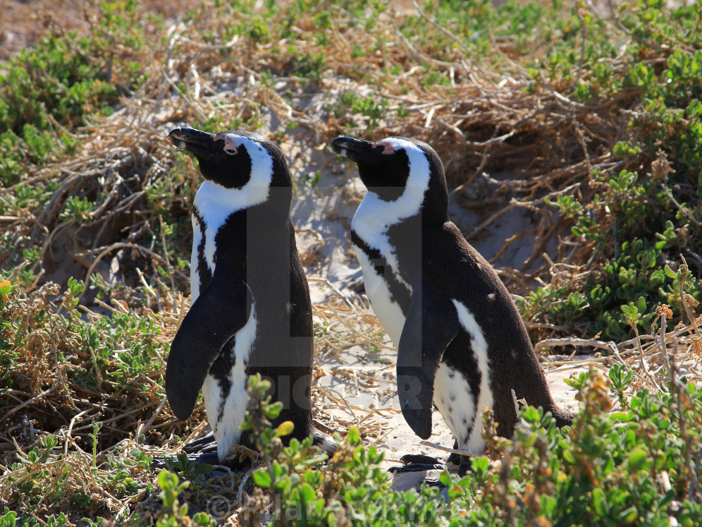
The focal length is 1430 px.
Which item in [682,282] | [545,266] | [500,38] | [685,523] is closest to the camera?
[685,523]

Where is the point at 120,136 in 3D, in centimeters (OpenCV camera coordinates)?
(-134, -74, 831)

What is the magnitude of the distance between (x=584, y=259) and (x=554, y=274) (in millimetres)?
530

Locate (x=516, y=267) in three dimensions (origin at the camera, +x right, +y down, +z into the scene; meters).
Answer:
(0.87, 0.02, 7.56)

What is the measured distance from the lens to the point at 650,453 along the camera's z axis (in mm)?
2876

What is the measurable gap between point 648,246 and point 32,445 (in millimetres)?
2794

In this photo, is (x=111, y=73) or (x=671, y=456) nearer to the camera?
(x=671, y=456)

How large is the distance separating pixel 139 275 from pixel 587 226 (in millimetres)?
2113

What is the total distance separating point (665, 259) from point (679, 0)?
7010 millimetres

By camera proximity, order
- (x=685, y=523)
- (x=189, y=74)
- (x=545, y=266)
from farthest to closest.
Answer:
1. (x=189, y=74)
2. (x=545, y=266)
3. (x=685, y=523)

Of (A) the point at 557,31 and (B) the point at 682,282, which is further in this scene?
(A) the point at 557,31

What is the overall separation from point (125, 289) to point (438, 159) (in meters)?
2.64

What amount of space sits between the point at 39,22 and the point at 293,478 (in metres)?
10.8

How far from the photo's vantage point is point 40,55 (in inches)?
380

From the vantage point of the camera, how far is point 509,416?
4.36 m

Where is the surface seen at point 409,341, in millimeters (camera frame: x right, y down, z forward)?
(168, 223, 4123)

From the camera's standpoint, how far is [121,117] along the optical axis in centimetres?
870

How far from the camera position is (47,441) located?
4.17m

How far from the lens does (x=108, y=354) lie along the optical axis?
5147 millimetres

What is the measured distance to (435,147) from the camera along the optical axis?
8.23 metres

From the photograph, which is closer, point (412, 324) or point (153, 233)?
point (412, 324)

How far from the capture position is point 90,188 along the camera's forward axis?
314 inches

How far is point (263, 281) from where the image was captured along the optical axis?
4357 millimetres
